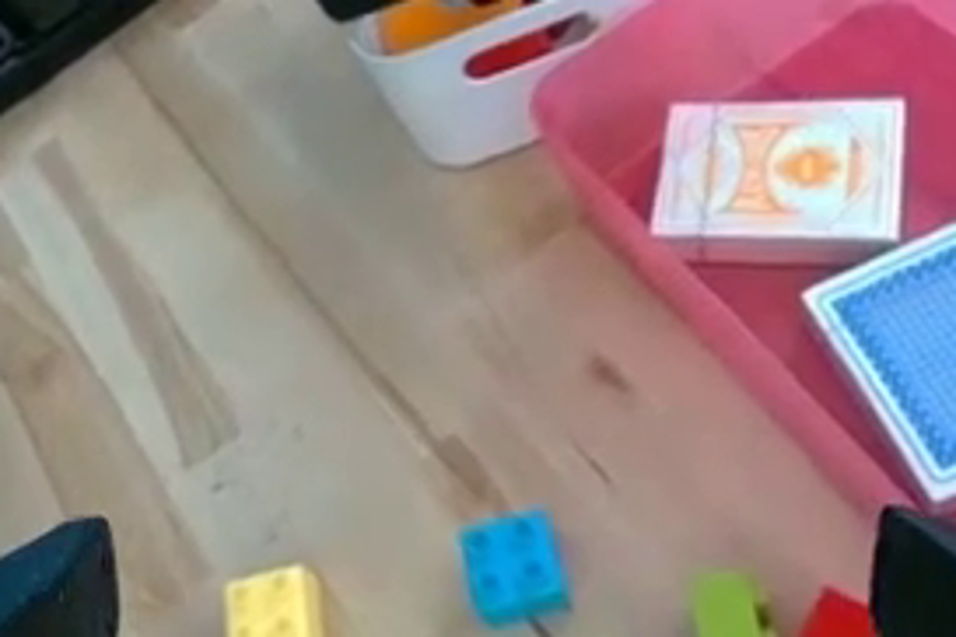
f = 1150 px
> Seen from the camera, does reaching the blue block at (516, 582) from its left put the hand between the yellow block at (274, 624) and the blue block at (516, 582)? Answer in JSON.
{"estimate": "yes"}
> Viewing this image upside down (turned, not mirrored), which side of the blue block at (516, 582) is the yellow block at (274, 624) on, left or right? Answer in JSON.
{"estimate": "right"}
